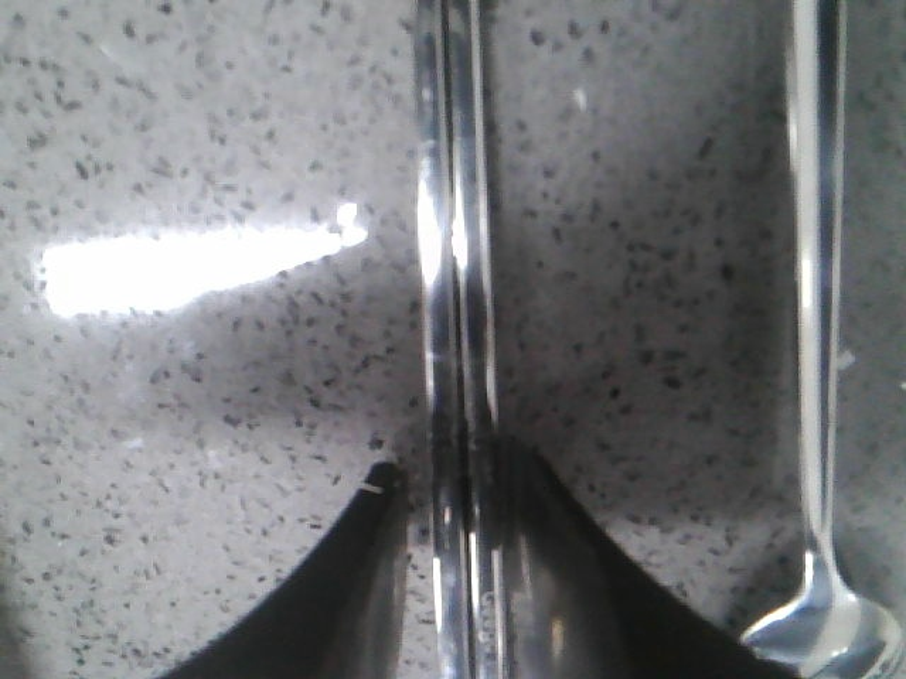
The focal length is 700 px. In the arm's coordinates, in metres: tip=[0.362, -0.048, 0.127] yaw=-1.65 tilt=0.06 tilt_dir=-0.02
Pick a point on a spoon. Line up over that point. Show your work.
Spoon: at (831, 633)
Spot straight below the gripper: (465, 481)
Error right in the picture ≈ 0.070 m
Error up in the picture ≈ -0.034 m
Picture right, in the arm's axes = (cos(yaw), sin(yaw)) = (cos(-1.65), sin(-1.65)) = (-0.079, -0.997)
Picture up, in the arm's axes = (-sin(yaw), cos(yaw)) = (0.997, -0.079)
Move = error right × picture right + error up × picture up = 0.070 × (-0.079, -0.997) + (-0.034) × (0.997, -0.079) = (-0.039, -0.067) m
Goal = tip + move = (0.362, -0.048) + (-0.039, -0.067) = (0.323, -0.115) m
Length of the move = √((-0.039)² + (-0.067)²) = 0.078 m
Lined up already (within 0.02 m)? 0.078 ≥ 0.02, so no
